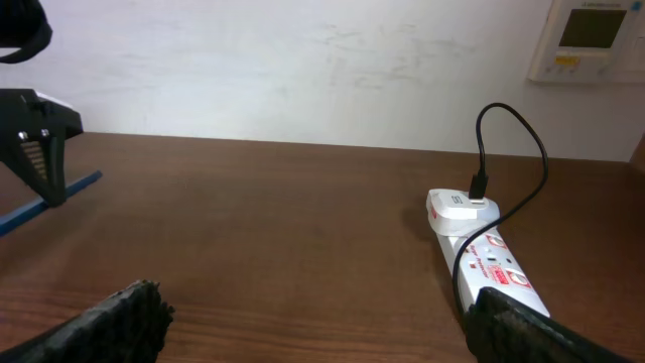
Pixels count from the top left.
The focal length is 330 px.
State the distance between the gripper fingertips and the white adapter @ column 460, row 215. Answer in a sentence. Distance is 290 millimetres.
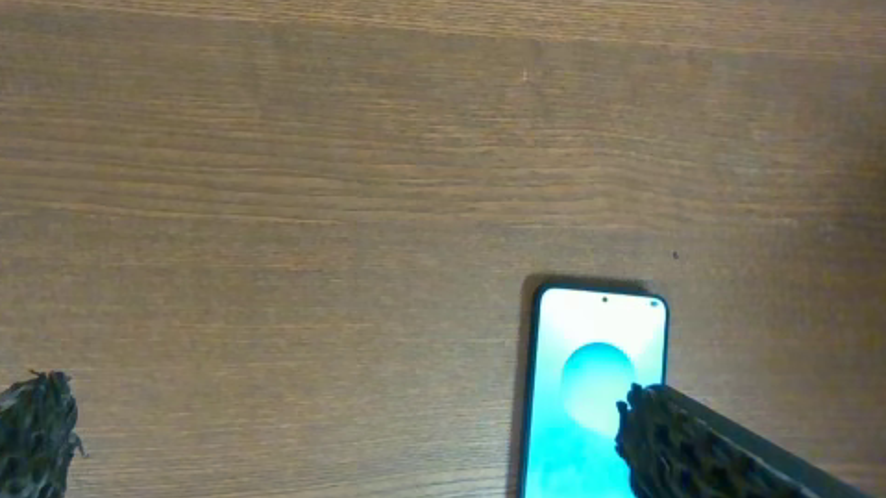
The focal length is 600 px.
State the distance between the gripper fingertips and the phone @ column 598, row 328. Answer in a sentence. Distance is 265 millimetres.
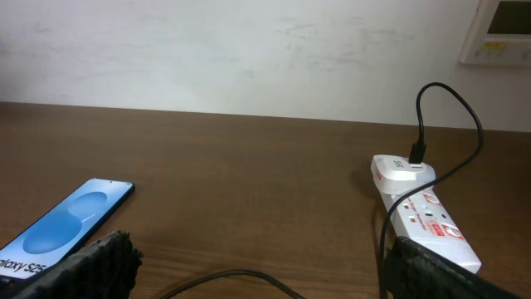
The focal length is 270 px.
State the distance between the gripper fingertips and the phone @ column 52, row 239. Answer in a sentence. Distance is 315 millimetres.
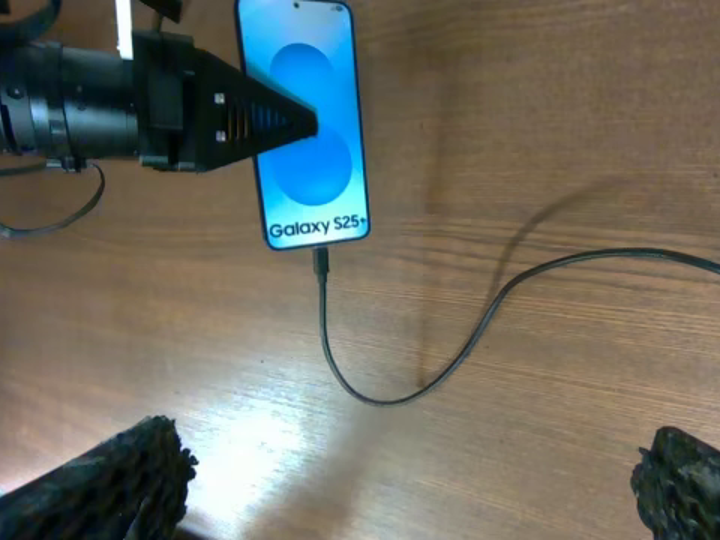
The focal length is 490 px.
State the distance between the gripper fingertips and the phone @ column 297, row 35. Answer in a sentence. Distance is 288 millimetres.
